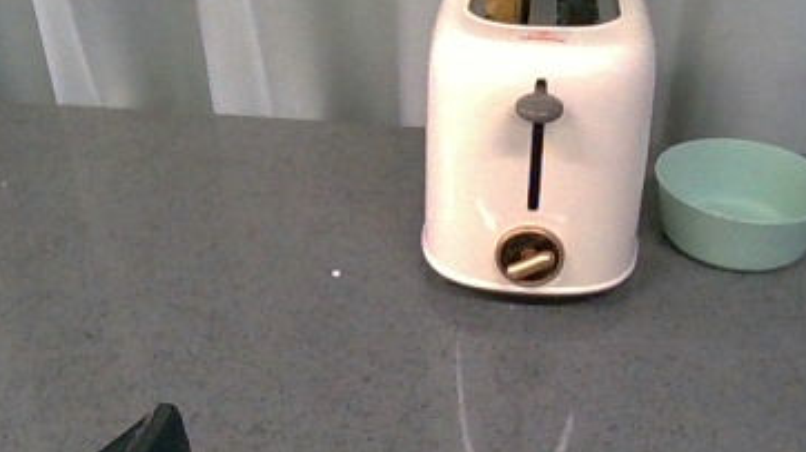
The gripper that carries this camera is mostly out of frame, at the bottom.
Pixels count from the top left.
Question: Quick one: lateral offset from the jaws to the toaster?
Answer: 3.5 cm right

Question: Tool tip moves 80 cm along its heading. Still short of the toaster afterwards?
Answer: no

